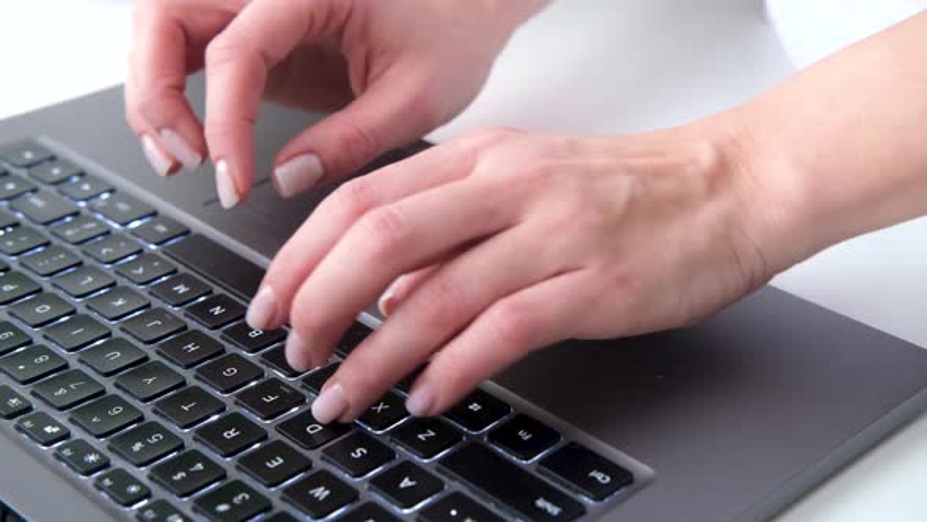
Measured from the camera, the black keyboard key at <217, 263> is 70 cm away.
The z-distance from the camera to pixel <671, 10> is 95 cm.
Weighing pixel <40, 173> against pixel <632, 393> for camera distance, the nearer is pixel <632, 393>.
